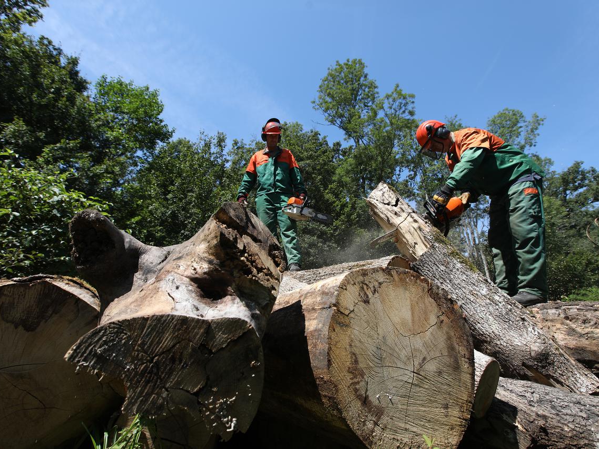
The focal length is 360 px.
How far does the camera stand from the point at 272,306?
1.43m

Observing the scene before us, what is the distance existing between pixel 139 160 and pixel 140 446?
2082 cm

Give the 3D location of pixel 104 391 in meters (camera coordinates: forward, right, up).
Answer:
(1.70, -0.91, -0.78)

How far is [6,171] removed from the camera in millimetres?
4312

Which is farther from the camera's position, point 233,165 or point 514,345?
point 233,165

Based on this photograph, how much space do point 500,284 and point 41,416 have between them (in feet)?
12.9

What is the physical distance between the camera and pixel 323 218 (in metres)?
5.68

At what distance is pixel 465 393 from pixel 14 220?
4.95m

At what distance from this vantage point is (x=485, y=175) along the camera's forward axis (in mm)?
3584

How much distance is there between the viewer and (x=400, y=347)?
1.49 meters

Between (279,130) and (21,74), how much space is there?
1226 cm

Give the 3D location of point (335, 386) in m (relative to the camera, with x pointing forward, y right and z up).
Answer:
(1.25, 0.13, -0.56)

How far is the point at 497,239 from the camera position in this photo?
383cm

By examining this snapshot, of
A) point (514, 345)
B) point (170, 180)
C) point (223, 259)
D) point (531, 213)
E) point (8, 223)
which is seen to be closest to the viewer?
point (223, 259)

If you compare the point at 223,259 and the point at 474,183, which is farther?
the point at 474,183

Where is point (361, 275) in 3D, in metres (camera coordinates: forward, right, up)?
(1.49, 0.26, -0.21)

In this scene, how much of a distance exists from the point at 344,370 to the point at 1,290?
1.49 meters

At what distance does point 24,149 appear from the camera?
1141 centimetres

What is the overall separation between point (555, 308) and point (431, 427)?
71.8 inches

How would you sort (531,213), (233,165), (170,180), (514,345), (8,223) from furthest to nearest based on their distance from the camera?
(233,165)
(170,180)
(8,223)
(531,213)
(514,345)

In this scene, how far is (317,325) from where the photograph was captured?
1.37 meters

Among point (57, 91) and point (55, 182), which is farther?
point (57, 91)

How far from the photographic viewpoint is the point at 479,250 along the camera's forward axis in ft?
90.4
